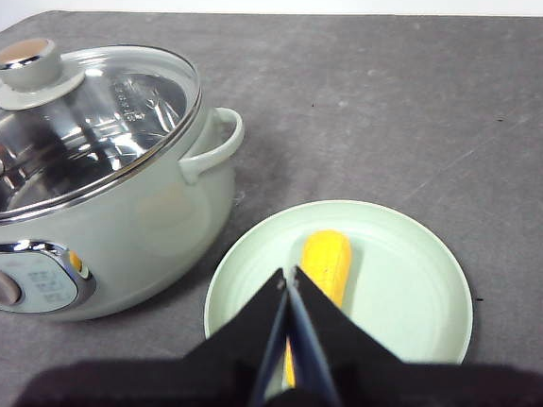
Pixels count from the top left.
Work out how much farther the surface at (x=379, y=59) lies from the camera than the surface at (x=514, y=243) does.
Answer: 26.2 cm
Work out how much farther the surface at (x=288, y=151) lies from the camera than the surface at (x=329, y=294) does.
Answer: 19.0 cm
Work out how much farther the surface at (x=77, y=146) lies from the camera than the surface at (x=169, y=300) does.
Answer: 6.1 cm
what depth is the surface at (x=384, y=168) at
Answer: 45.3 cm
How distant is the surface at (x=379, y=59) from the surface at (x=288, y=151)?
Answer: 23.8 cm
